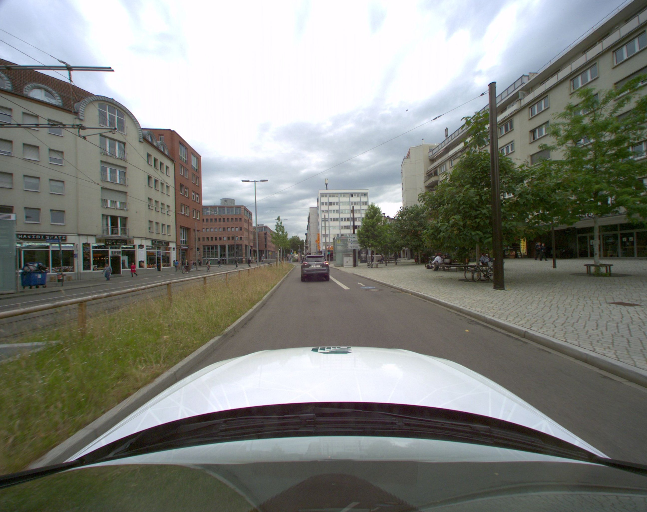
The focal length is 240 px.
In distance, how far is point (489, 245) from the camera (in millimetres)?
10032

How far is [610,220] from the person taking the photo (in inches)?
810

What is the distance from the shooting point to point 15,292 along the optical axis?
45.2 ft

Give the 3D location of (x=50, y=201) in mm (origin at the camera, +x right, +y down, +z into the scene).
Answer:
(-27223, -5122, 23711)

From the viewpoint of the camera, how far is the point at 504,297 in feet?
24.9

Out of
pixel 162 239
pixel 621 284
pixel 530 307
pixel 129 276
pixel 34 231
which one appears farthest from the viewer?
pixel 162 239

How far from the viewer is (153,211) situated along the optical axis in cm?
3250

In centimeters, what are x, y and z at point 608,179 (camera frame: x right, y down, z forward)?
(1340, -354, 1156)

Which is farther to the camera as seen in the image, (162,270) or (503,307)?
(162,270)

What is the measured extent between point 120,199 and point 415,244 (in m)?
35.6

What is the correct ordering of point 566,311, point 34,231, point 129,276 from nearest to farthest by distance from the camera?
point 566,311
point 34,231
point 129,276

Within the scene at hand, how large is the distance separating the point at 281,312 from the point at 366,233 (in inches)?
931

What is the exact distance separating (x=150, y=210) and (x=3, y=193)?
11.8 meters

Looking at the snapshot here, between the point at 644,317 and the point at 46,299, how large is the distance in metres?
20.6

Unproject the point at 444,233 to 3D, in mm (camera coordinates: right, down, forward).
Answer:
(5253, -926, 10950)

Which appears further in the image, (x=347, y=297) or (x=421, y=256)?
(x=421, y=256)

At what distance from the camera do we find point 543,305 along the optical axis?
645 cm

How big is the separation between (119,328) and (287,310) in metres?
3.79

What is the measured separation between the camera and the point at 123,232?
1179 inches

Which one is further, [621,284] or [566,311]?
[621,284]

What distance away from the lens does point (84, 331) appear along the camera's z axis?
3839 mm

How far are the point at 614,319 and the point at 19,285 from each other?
25.3 meters

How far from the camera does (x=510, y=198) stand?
36.7ft
